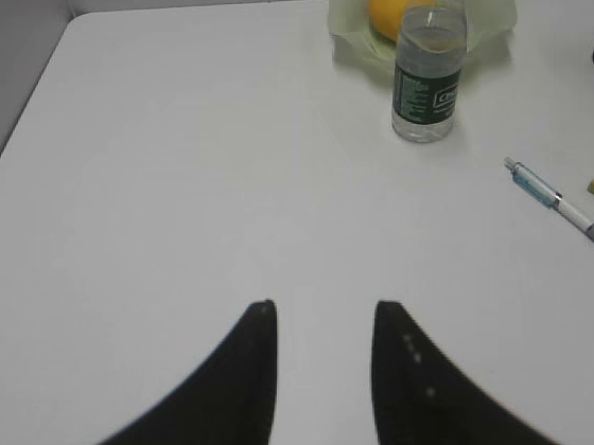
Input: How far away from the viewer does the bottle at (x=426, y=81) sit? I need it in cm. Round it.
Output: 44
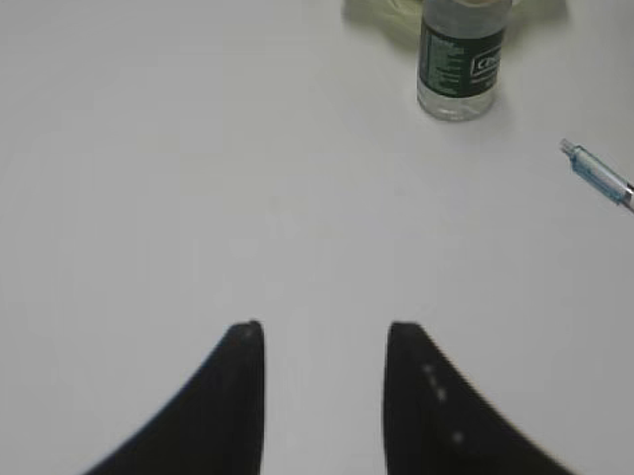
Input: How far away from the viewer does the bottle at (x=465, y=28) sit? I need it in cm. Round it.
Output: 43
